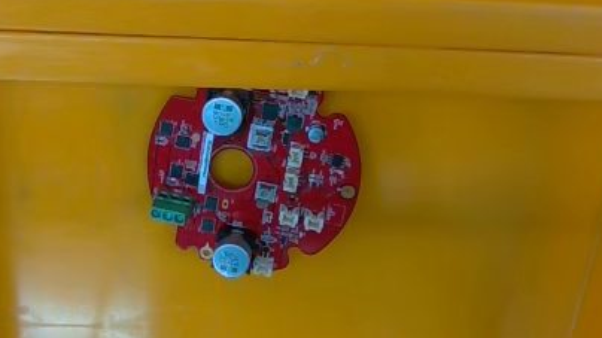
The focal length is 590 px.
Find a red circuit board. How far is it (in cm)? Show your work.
Location: (328, 179)
Edge pixels: (149, 182), (359, 182)
Size in pixels = 359 - 149 = 210 px
Actual size ≈ 8.9 cm
Distance = focal length · actual size / size in pixels = 590 · 8.9 / 210 = 25.0 cm
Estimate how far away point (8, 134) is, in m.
0.249
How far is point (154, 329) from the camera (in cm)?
28.3
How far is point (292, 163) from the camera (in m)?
0.243
